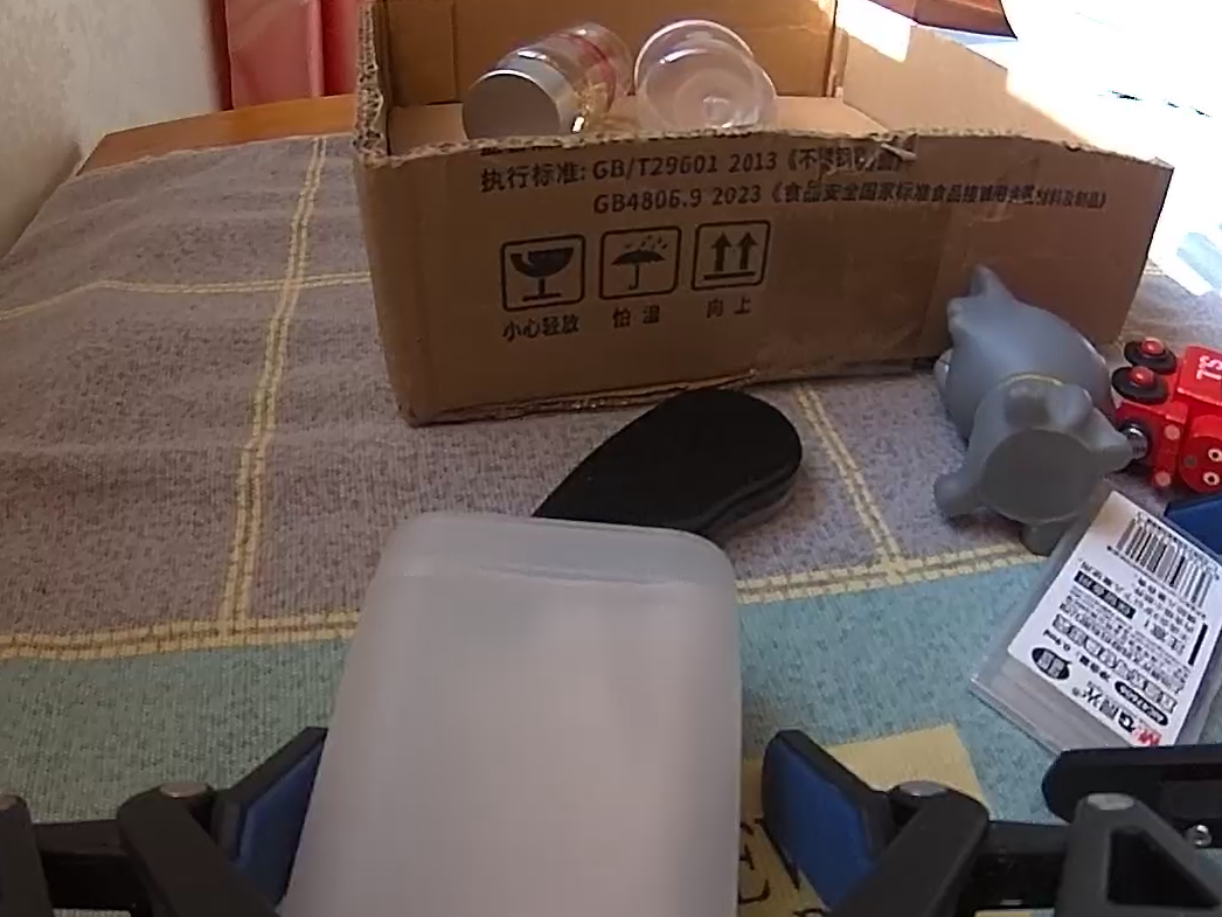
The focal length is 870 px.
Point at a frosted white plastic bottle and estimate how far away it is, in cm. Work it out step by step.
Location: (529, 773)
Opposite edges: (324, 752), (738, 765)
Apparent size = √((738 - 324)² + (765 - 752)²) = 414 px
Real size ≈ 5.8 cm
Depth = focal length × real size / apparent size = 870 × 5.8 / 414 = 12.2 cm
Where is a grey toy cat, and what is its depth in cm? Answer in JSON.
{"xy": [1022, 383], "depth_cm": 18.4}
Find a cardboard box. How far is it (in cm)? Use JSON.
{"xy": [620, 262], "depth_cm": 20.7}
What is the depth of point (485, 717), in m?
0.119
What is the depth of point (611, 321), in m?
0.219
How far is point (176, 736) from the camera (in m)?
0.165
